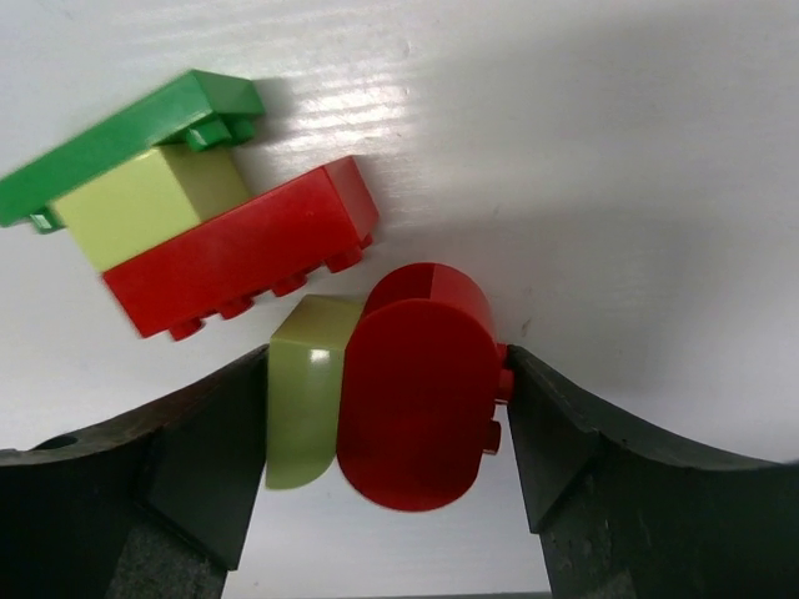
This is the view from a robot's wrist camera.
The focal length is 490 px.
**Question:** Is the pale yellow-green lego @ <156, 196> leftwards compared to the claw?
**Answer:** Yep.

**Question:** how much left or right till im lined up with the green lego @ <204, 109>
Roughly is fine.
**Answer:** Should be 4 centimetres to the left.

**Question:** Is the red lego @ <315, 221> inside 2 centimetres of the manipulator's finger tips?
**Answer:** Nope.

